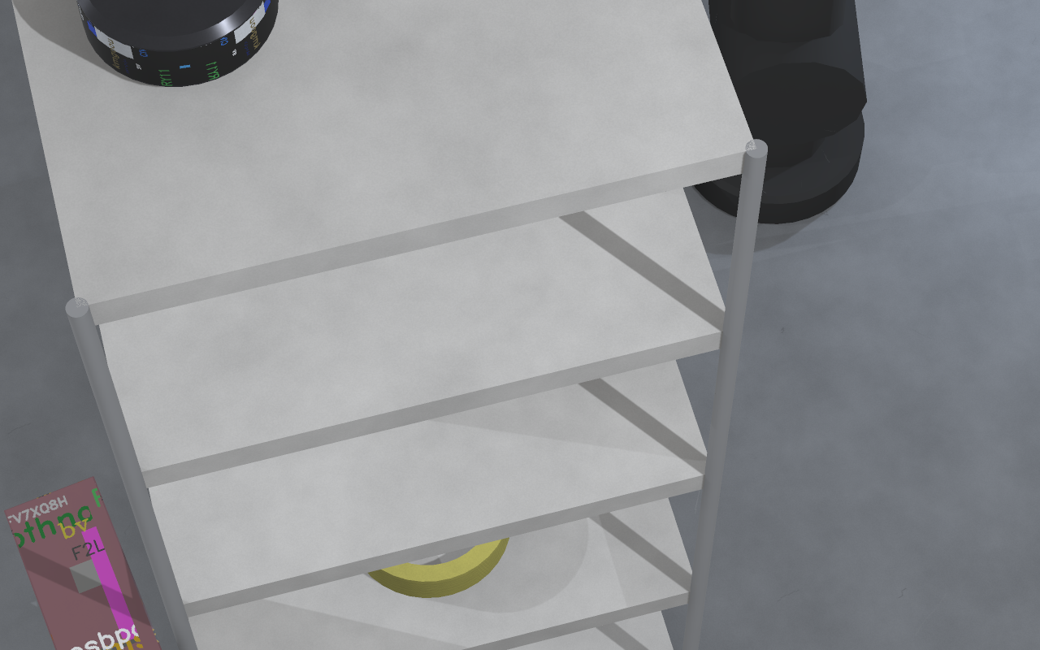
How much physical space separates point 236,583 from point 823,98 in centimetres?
57.8

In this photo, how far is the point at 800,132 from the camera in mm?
1726

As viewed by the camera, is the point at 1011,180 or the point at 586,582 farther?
the point at 1011,180

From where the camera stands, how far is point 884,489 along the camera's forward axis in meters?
1.712

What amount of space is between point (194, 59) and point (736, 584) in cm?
72.2

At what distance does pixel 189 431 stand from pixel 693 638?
0.457 meters

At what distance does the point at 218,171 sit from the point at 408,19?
11.0 centimetres

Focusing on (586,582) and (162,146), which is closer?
(162,146)

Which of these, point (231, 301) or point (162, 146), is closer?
point (162, 146)

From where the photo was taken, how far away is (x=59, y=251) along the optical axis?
1.807 metres

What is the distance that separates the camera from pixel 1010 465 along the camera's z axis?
67.71 inches

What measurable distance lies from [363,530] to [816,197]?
0.569m

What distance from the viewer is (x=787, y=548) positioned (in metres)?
1.692

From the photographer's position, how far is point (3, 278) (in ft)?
5.894

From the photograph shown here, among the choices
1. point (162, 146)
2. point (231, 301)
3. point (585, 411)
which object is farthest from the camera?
point (585, 411)

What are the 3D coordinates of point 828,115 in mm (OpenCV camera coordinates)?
(205, -139, 1710)

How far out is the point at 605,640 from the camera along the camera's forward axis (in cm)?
164.3

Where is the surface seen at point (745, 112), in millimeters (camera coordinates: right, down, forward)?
(149, -141, 1703)

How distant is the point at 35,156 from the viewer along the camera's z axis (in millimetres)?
1845

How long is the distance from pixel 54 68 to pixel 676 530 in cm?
55.1

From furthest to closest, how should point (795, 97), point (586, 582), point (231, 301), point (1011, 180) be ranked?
point (1011, 180) > point (795, 97) > point (586, 582) > point (231, 301)

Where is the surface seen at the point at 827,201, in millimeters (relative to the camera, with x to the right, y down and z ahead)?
(216, -87, 1803)

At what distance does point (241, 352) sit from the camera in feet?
3.976
